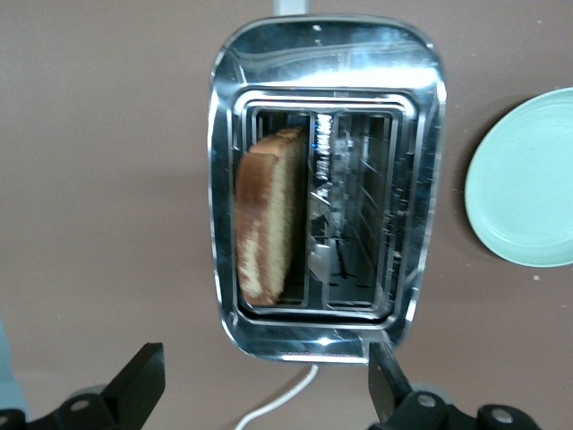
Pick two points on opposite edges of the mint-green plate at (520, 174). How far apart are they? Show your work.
True span ≈ 18.0 cm
Edges: (519, 106), (519, 263)
Span in pixels = 263 − 106 = 157 px
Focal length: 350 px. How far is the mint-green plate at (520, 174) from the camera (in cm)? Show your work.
Distance from the camera = focal length × true span ÷ span in pixels = 350 × 18.0 ÷ 157 = 40.1 cm
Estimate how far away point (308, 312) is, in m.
0.26
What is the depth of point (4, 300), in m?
0.48
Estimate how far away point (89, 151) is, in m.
0.42
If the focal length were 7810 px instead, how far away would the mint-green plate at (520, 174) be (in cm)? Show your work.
Distance from the camera = focal length × true span ÷ span in pixels = 7810 × 18.0 ÷ 157 = 895.4 cm
